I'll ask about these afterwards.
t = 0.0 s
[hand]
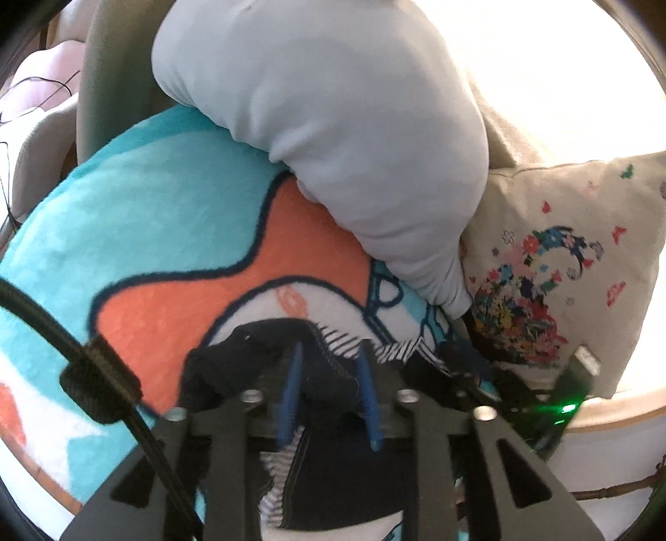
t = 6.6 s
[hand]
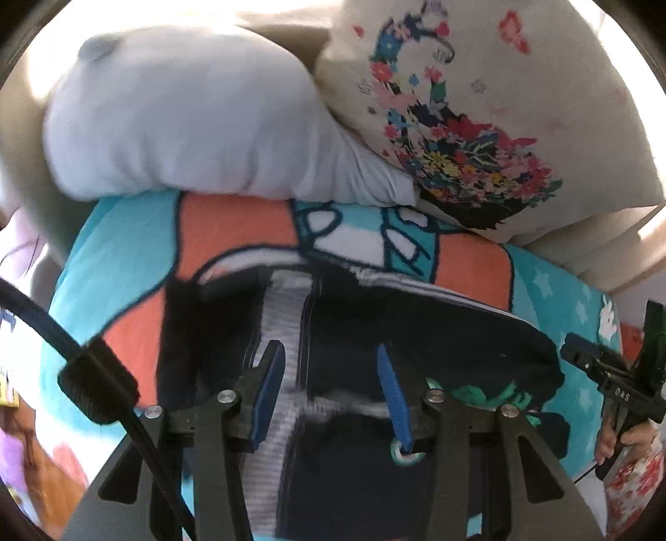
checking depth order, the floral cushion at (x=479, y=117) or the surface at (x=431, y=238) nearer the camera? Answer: the floral cushion at (x=479, y=117)
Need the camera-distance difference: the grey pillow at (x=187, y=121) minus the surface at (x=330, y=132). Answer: -5.6 centimeters
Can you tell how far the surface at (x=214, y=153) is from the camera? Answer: 16.5 centimeters
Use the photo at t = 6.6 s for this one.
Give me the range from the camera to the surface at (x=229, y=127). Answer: 15.0 centimeters
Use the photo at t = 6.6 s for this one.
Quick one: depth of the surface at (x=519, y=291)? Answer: 28.1 centimeters
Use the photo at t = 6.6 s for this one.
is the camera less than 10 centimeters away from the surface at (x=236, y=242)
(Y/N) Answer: N
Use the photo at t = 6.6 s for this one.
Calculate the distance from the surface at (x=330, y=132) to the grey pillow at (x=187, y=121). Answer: 11.7 centimeters
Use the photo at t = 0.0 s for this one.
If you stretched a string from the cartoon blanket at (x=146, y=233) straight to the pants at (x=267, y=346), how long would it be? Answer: 12.6 centimeters
